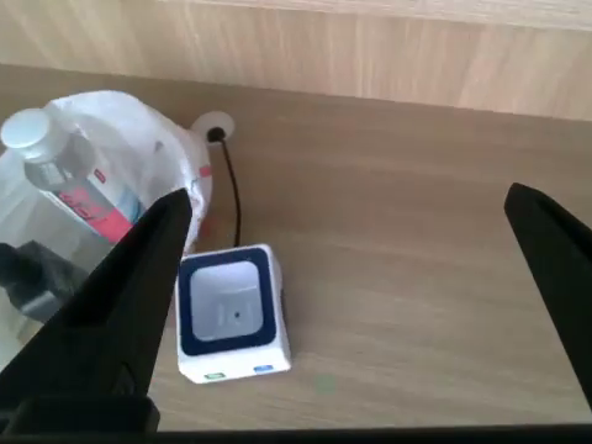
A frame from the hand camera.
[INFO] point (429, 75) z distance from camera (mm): 479
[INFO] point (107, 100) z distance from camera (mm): 466
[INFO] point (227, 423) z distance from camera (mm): 371
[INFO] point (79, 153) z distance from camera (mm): 346
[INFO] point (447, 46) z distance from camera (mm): 442
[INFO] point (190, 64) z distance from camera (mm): 548
